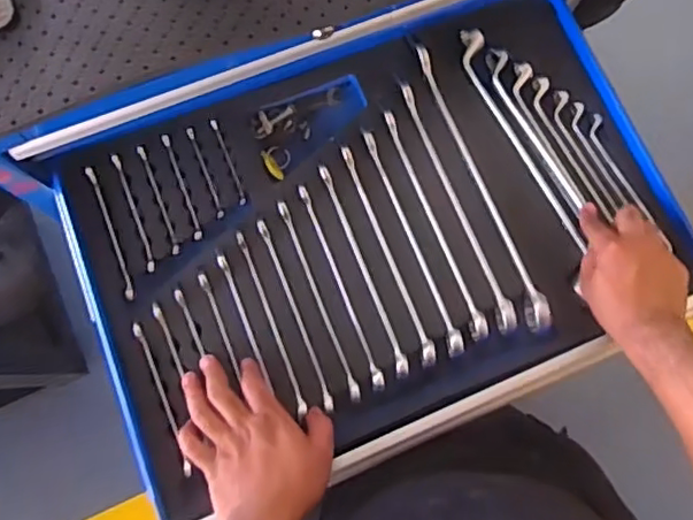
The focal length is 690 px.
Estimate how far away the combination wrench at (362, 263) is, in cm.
69.6
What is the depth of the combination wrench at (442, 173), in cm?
71.5
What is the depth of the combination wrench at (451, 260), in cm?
71.1
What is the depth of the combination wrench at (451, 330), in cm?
70.4
